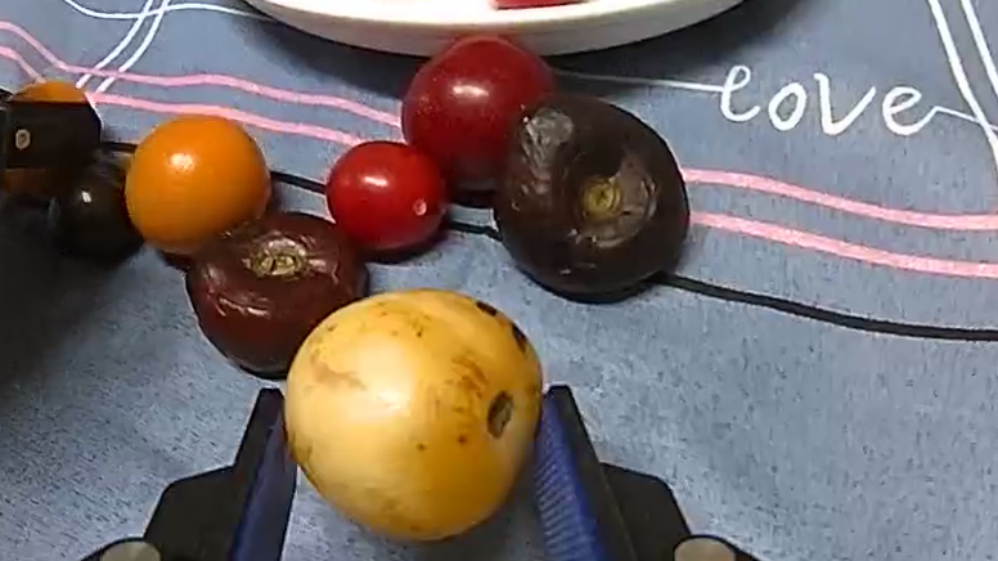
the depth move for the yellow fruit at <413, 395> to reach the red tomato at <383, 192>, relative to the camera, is farther
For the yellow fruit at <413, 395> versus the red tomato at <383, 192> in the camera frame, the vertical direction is down.
